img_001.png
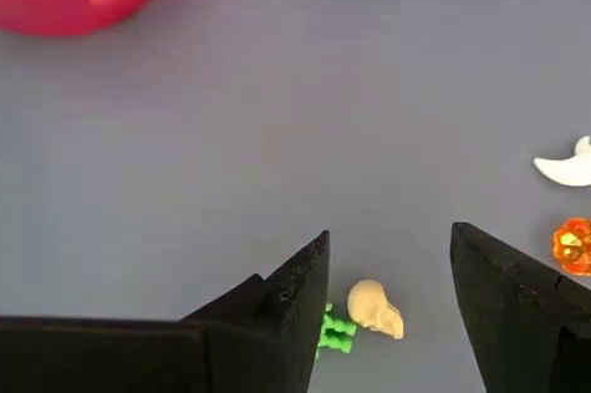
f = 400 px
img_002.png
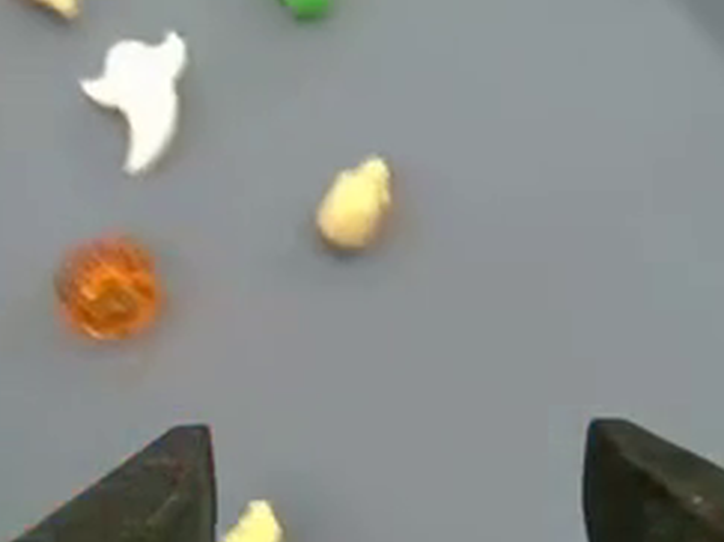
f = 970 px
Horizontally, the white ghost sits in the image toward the left.
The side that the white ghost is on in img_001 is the right.
